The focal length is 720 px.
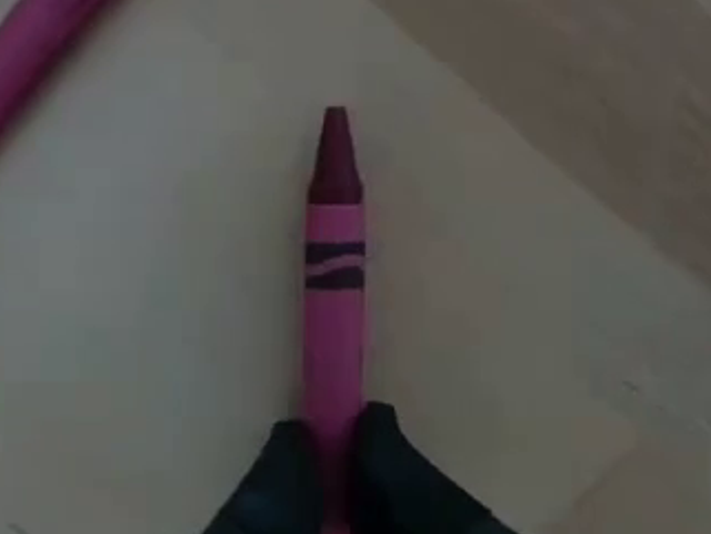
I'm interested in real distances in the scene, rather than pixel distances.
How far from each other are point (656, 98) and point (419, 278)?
3.7 cm

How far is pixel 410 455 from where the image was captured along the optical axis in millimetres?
90

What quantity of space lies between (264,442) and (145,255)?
0.102 ft

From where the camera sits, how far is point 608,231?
99 mm

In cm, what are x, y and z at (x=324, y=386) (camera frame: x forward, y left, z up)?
(9.5, 0.4, -1.6)

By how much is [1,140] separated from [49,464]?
4.7 cm

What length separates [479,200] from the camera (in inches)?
3.86

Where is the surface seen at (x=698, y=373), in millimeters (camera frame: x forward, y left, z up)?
(102, -45, -14)

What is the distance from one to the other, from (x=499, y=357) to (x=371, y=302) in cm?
1.9

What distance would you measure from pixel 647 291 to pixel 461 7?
4.4cm

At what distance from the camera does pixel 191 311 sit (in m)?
0.098

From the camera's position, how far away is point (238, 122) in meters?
0.096

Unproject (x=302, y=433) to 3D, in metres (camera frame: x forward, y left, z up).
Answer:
(0.096, 0.007, -0.022)

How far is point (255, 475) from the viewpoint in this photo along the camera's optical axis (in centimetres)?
8.1

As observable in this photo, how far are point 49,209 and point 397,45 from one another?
51 mm

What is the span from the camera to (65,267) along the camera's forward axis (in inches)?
3.82

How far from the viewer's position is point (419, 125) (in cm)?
9.7

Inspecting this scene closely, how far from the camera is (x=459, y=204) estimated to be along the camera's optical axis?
0.322 feet
